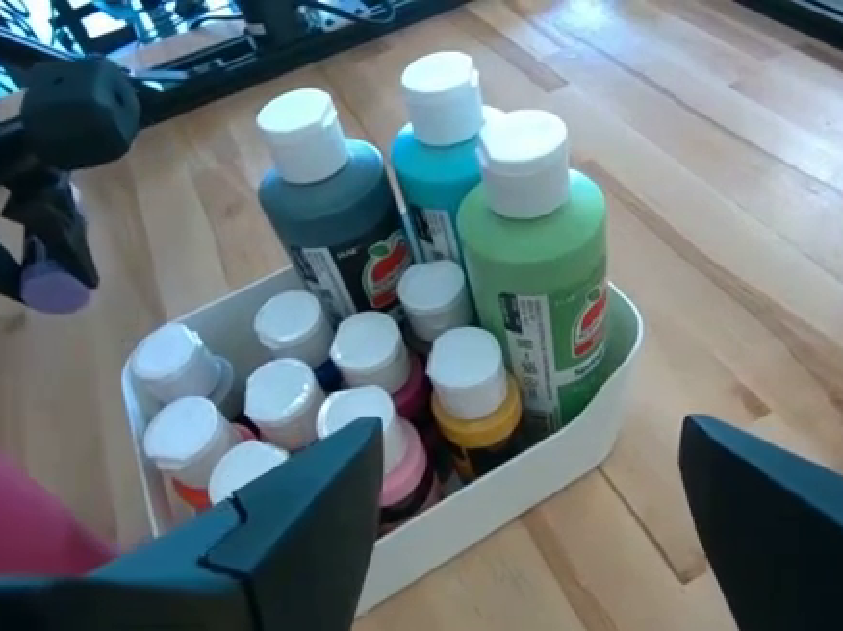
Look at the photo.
is it lined up with the green bottle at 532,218 within 1 cm or not
A: No
B: Yes
Answer:
A: No
Tell me the gap between the fingertips and the cap at 295,122.
A: 28 cm
B: 9 cm
C: 16 cm
D: 5 cm
Answer:
C: 16 cm
Relative to the gripper, is the white tray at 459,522 on the left?
A: Yes
B: No
Answer:
A: Yes
I want to know how far the white tray is from the camera.
A: 42 cm
B: 25 cm
Answer:
B: 25 cm
need the TCP aimed at the white tray, camera frame up or down?
A: up
B: down
Answer:
B: down
How far does the hand have to reach forward to get level with the green bottle?
A: 10 cm
B: 5 cm
Answer:
A: 10 cm
